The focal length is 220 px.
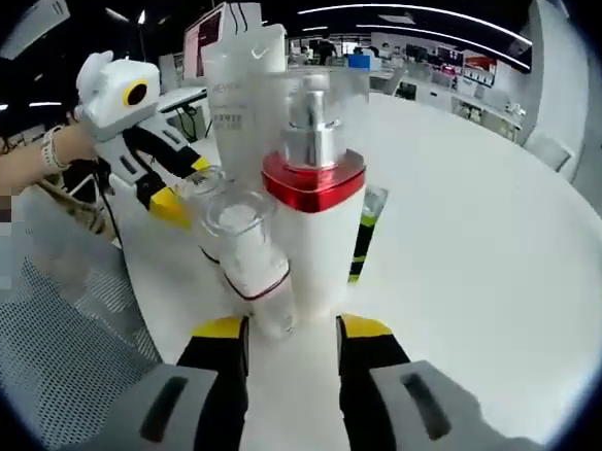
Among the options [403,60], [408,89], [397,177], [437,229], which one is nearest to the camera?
[437,229]

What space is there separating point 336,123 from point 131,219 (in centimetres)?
34.3

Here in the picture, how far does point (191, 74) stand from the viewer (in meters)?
0.530

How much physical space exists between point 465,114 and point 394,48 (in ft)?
6.997

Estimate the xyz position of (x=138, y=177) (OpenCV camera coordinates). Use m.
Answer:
(-0.140, -0.041, 0.146)

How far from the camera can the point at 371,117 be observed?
1.785ft

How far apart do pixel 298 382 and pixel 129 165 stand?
0.731ft

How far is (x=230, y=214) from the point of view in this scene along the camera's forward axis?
79 millimetres

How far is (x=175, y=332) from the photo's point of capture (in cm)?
15.0

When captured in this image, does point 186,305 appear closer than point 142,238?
Yes

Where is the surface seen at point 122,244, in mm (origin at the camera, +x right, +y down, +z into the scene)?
(-252, 29, 230)

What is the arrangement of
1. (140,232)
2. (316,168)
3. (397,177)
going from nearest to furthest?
1. (316,168)
2. (140,232)
3. (397,177)

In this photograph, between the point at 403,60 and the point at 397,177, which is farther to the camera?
the point at 403,60

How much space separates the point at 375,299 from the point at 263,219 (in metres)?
0.136

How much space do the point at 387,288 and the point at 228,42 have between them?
0.209m

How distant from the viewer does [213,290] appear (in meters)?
0.182

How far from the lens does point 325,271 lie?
0.106 m

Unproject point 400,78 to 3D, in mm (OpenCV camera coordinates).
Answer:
(911, -1315, 1480)

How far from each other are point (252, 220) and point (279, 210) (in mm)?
12

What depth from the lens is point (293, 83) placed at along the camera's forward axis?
67 millimetres

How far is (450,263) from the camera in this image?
18.6 centimetres

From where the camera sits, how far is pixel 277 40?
0.217ft
